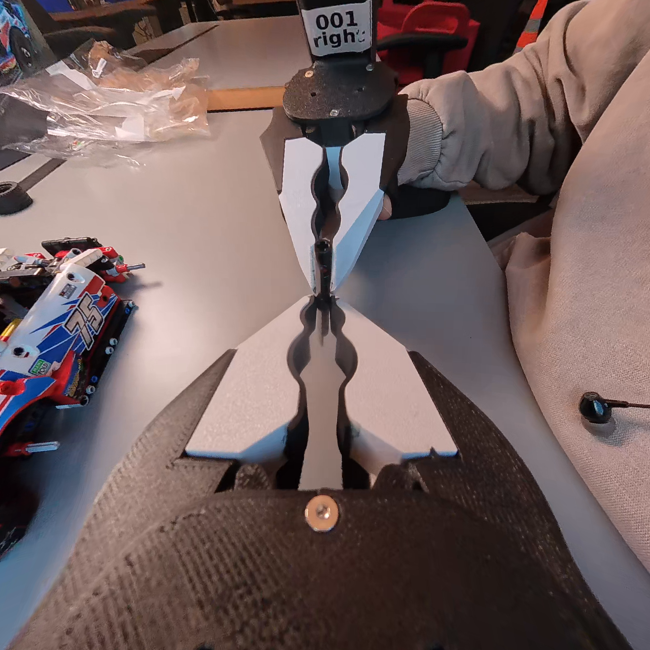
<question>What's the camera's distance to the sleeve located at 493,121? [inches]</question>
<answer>The sleeve located at 493,121 sits about 10.3 in away.</answer>
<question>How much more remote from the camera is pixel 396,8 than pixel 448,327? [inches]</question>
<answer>29.4 in more distance.</answer>
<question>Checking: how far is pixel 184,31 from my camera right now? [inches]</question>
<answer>I'd say 42.3 in.</answer>
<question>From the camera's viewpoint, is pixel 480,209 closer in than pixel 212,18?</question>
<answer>yes</answer>
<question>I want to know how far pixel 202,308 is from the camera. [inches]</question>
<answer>It's roughly 9.3 in from the lens.</answer>
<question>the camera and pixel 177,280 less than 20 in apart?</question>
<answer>yes</answer>
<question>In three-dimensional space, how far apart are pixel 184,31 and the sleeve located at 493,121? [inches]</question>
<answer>That's roughly 56.6 in.</answer>
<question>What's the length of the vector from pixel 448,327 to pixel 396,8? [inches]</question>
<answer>It comes to 52.8 in.</answer>
